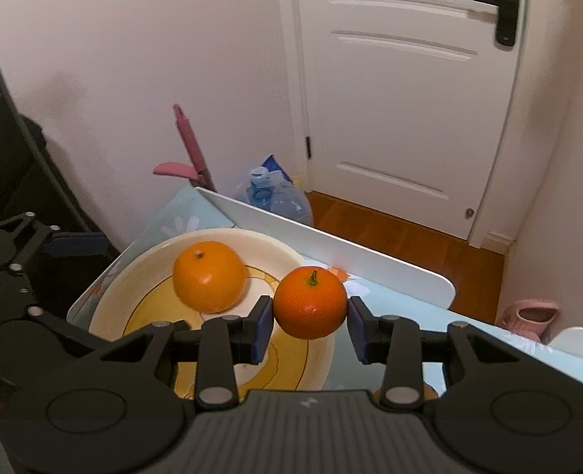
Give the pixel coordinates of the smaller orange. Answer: <310, 302>
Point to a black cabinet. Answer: I'd need a view that shows the black cabinet, and this one doesn't.
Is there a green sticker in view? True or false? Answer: false
